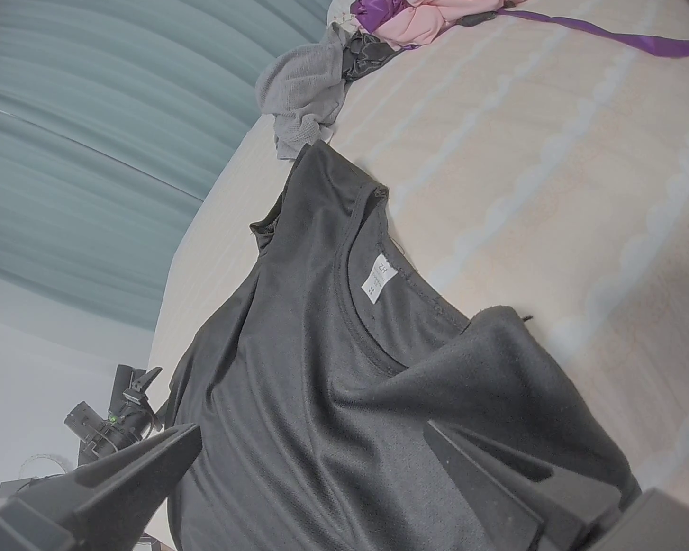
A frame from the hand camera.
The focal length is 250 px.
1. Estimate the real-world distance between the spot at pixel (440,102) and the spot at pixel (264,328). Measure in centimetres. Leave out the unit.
29.6
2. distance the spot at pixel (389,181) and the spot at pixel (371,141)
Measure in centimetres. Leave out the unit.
8.0
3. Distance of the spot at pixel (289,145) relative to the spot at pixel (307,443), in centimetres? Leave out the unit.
38.0
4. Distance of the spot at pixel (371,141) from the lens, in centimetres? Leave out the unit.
26.4
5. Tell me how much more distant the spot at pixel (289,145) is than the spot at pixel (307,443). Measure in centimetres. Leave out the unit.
19.3
